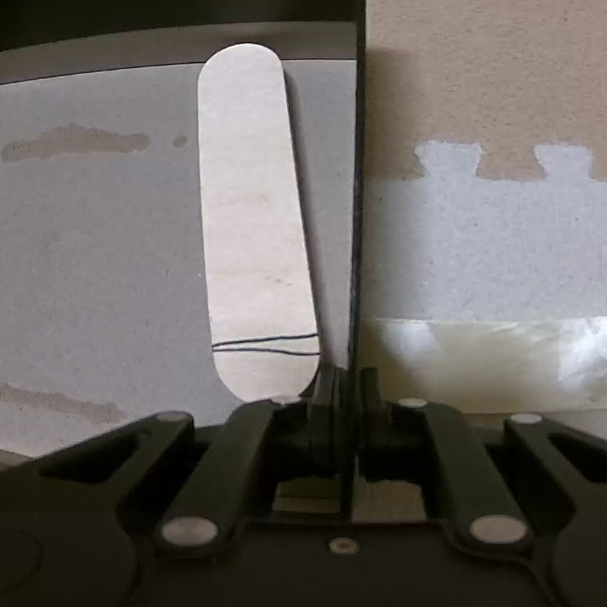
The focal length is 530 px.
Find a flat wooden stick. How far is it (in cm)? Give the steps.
Position in the image: (252, 213)
Opposite edges: (202, 229), (303, 218)
Size in pixels = sqrt((303 - 202)^2 + (229 - 218)^2) = 102 px
Real size ≈ 3.4 cm
Depth = focal length * real size / size in pixels = 530 * 3.4 / 102 = 17.7 cm
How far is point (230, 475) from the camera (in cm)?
6.8
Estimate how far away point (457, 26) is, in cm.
21.5
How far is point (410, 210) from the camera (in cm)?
18.8
